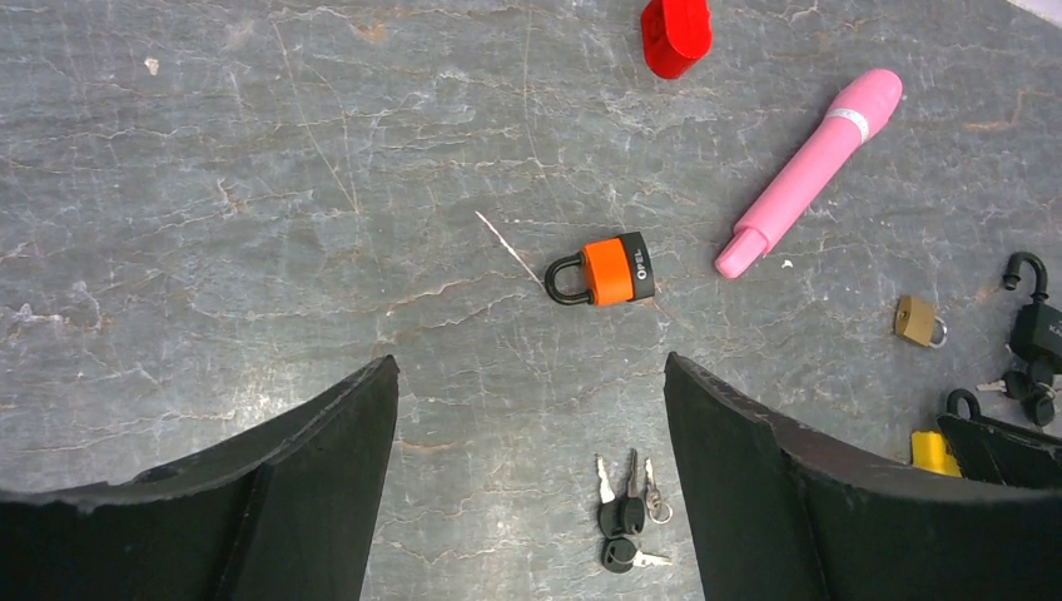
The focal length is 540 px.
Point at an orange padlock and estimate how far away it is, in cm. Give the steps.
Location: (614, 259)
Opposite edges: (545, 283), (650, 262)
Apparent size = √((650 - 545)² + (283 - 262)²) = 107 px
Actual size ≈ 7.2 cm
Depth = focal length × actual size / apparent size = 540 × 7.2 / 107 = 36.3 cm
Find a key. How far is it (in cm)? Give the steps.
Location: (631, 506)
Opposite edges: (630, 534), (638, 462)
Apparent size = √((638 - 630)² + (534 - 462)²) = 72 px
Actual size ≈ 4.7 cm
Depth = focal length × actual size / apparent size = 540 × 4.7 / 72 = 35.2 cm
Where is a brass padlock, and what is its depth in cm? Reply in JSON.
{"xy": [916, 316], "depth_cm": 45.9}
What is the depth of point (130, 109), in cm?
29.9
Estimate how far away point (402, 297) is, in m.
0.33
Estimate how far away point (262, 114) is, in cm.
32.0
